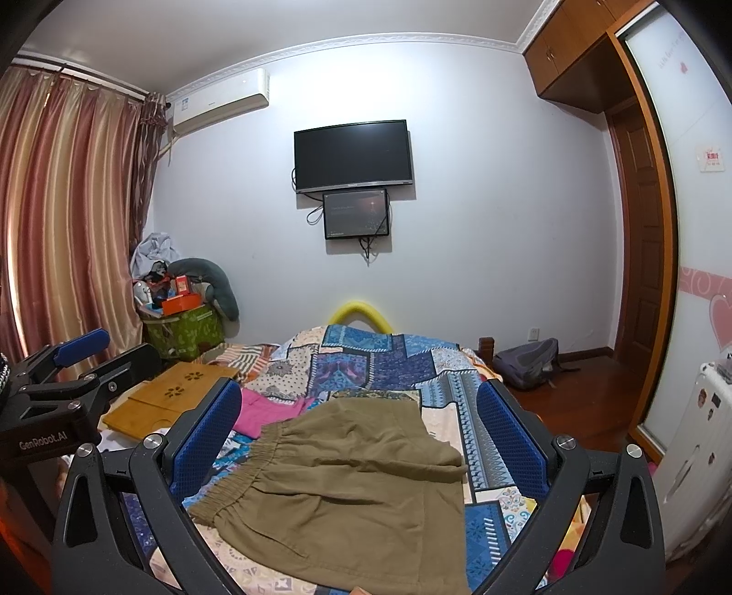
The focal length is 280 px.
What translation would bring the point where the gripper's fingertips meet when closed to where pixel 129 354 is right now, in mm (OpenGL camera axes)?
(-114, 11, 24)

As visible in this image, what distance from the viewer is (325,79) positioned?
60.15 inches

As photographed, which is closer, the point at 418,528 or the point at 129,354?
the point at 129,354

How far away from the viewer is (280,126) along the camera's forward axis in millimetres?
1642

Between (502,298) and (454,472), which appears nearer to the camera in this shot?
(454,472)

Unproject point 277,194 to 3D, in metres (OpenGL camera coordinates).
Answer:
(-0.533, 0.737, -1.749)

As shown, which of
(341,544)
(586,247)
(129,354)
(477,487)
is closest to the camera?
(129,354)

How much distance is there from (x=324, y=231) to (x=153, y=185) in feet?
5.460

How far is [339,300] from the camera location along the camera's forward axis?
1851mm

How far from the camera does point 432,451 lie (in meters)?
0.452

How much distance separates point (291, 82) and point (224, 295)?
1639 mm

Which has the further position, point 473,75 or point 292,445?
point 473,75

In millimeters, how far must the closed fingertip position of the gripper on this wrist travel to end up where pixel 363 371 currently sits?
787

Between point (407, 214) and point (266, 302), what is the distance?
3.672 feet

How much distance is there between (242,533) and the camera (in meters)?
0.242

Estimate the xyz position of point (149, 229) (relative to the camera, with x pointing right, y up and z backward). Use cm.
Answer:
(-173.3, 62.0, -183.4)

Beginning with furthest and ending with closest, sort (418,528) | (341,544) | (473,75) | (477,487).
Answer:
(473,75), (477,487), (418,528), (341,544)

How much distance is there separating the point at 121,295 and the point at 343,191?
165.6cm

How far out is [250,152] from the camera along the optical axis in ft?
5.587

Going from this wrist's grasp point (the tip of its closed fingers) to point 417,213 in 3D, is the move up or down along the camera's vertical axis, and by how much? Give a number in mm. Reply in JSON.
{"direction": "up", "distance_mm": 606}

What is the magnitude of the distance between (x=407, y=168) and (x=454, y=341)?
117.8 cm

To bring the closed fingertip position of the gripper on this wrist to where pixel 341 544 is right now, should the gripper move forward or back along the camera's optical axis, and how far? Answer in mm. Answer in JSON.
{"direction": "forward", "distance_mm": 116}

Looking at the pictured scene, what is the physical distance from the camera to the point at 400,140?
1.532 metres

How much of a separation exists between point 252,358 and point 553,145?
2399mm

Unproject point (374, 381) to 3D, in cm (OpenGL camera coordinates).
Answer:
(5.2, -23.7, -84.0)

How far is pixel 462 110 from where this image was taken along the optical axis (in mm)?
1488

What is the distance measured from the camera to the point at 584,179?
4.812 ft
